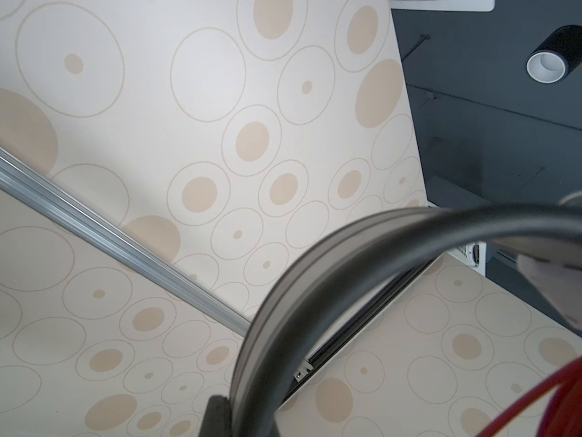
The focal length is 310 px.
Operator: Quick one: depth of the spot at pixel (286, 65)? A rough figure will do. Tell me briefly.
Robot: The estimated depth of the spot at pixel (286, 65) from the camera is 46 cm.
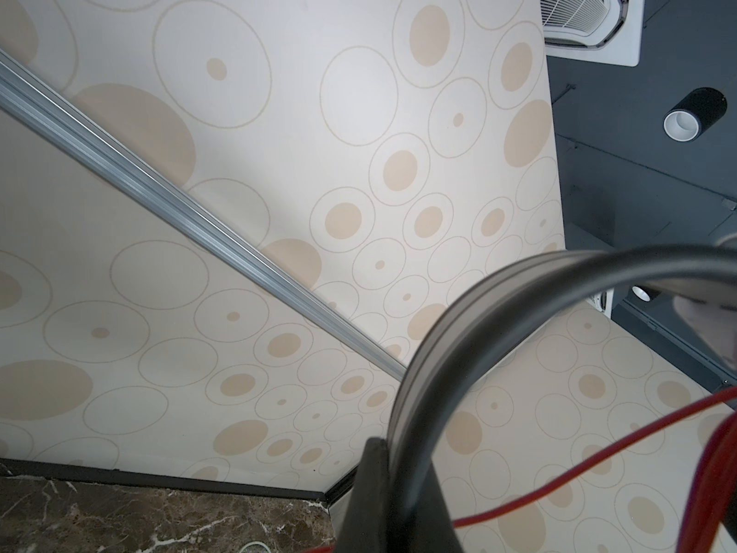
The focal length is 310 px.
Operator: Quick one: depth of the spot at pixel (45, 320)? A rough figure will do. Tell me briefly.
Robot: The estimated depth of the spot at pixel (45, 320) from the camera is 41 cm.
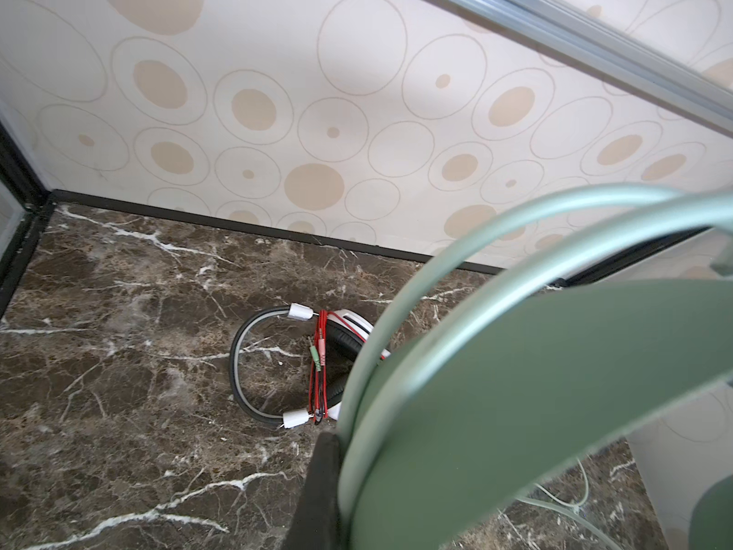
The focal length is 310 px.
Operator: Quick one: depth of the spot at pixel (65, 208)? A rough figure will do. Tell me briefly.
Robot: The estimated depth of the spot at pixel (65, 208) from the camera is 45 cm.
